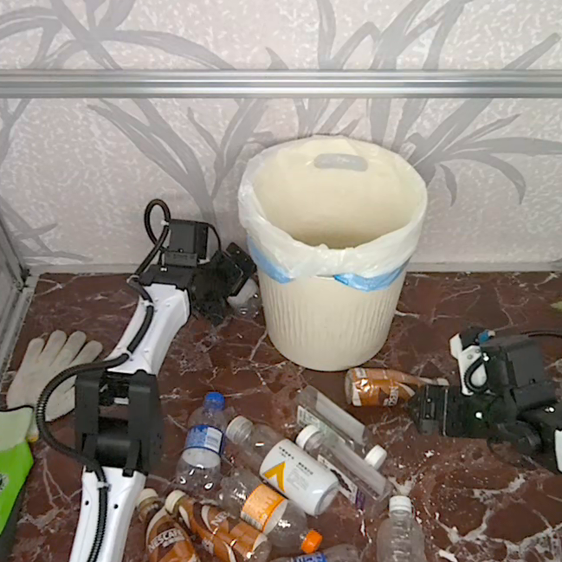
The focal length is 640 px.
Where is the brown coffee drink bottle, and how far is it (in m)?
(364, 386), 1.001 m
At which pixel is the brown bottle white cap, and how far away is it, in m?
(172, 548), 0.842 m
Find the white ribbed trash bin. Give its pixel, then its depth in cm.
(332, 243), 85.7 cm
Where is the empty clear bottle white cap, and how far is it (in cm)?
(400, 526), 89.1 cm
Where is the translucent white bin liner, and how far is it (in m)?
(361, 205), 1.067 m
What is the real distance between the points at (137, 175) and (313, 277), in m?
0.430
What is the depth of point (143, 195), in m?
1.159
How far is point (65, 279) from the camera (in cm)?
123.8
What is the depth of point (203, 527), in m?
0.860
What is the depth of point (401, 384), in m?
1.010
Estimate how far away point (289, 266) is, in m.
0.877
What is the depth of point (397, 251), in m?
0.874
